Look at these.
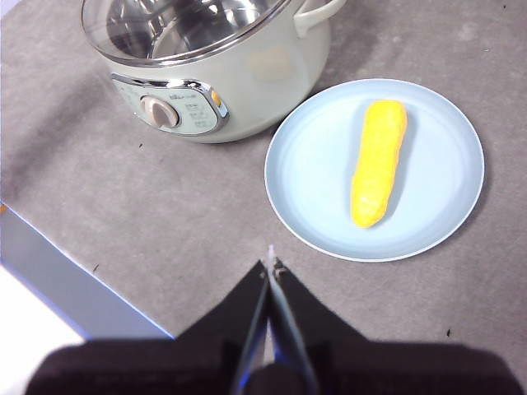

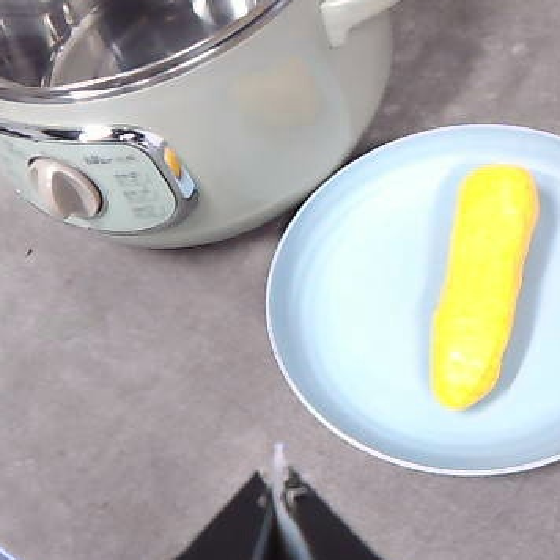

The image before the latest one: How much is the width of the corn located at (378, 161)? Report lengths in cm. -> ~3.6 centimeters
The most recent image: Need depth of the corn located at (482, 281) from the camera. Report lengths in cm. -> ~33.6 centimeters
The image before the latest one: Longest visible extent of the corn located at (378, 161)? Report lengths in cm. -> ~12.8 centimeters
